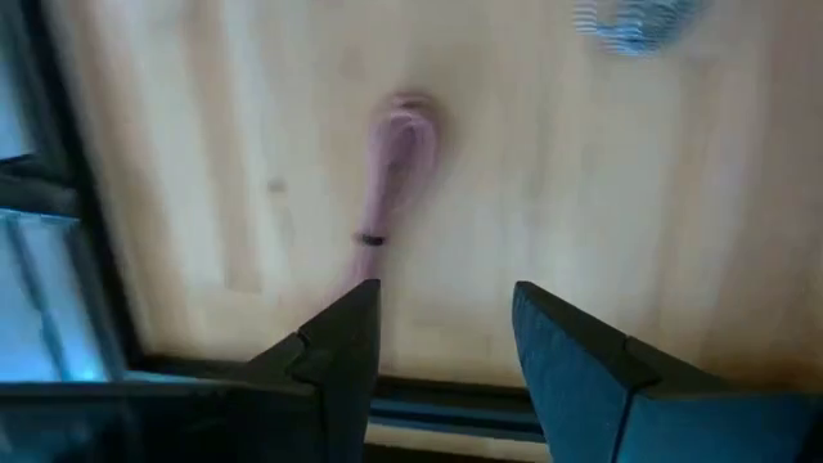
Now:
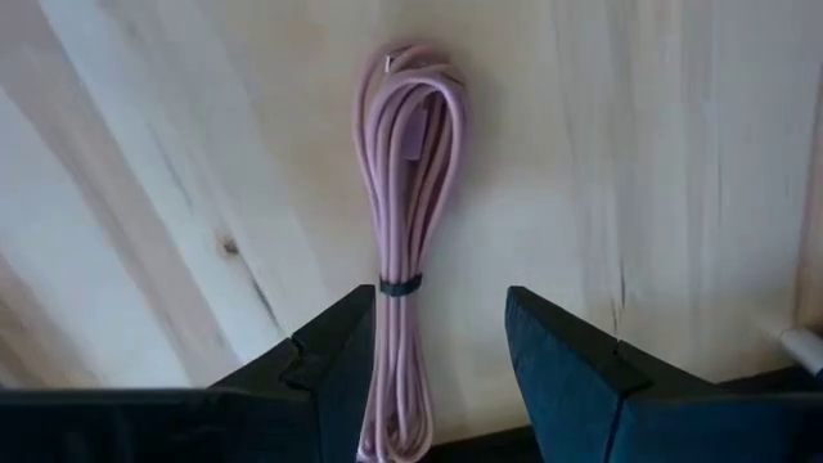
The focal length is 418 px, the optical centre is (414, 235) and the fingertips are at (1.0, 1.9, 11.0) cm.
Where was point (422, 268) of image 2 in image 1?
[388, 236]
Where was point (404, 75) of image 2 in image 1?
[401, 110]
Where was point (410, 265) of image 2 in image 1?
[380, 228]
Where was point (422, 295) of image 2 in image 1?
[385, 255]
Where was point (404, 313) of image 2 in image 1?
[368, 260]
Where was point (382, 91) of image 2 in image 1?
[385, 116]
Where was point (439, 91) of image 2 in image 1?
[417, 125]
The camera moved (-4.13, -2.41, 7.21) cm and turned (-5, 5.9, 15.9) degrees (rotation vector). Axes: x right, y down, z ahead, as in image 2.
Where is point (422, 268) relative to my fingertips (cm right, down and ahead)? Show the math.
Match in image 1: (388, 236)
Lens distortion: small
Without the rotation = (388, 236) rotated by (5, -5.9, -15.9) degrees = (341, 213)
Parallax in x = 341 − 422 = -81 px
Pixels from centre = 341 − 414 = -73 px
Depth = (focal length × move right − pixels from centre × move ahead) ÷ parallax = (418 × (-4.13) − (-73) × 7.21) ÷ (-81) = (-1726.34 − (-526.33)) ÷ (-81) = -1200.01 ÷ (-81) = 14.8 cm
Right of the camera = (x − centre x) × depth ÷ focal length = (422 − 414) × 14.8 ÷ 418 = 0.3 cm
Down from the camera = (y − centre y) × depth ÷ focal length = (268 − 235) × 14.8 ÷ 418 = 1.2 cm
From the fingertips = (right, down, depth) − fingertips = (0.3, 1.2, 14.8) − (1.0, 1.9, 11.0) = (-0.7, -0.7, 3.8) cm
Between the fingers? no
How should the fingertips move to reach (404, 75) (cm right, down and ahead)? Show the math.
Match in image 1: (401, 110)
Lens distortion: small
Without the rotation = (401, 110) rotated by (5, -5.9, -15.9) degrees = (317, 83)
Parallax in x = 317 − 404 = -87 px
Pixels from centre = 317 − 414 = -97 px
Depth = (focal length × move right − pixels from centre × move ahead) ÷ parallax = (418 × (-4.13) − (-97) × 7.21) ÷ (-87) = (-1726.34 − (-699.37)) ÷ (-87) = -1026.97 ÷ (-87) = 11.8 cm
Right of the camera = (x − centre x) × depth ÷ focal length = (404 − 414) × 11.8 ÷ 418 = -0.3 cm
Down from the camera = (y − centre y) × depth ÷ focal length = (75 − 235) × 11.8 ÷ 418 = -4.5 cm
From the fingertips = (right, down, depth) − fingertips = (-0.3, -4.5, 11.8) − (1.0, 1.9, 11.0) = (-1.3, -6.4, 0.8) cm
Between the fingers? no
